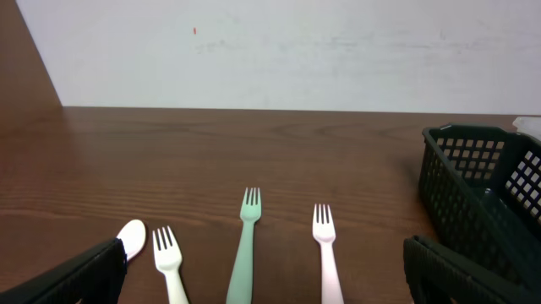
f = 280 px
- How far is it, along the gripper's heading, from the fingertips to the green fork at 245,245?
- 15.3 cm
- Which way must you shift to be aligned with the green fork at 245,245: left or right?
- left
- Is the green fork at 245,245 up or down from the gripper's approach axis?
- down
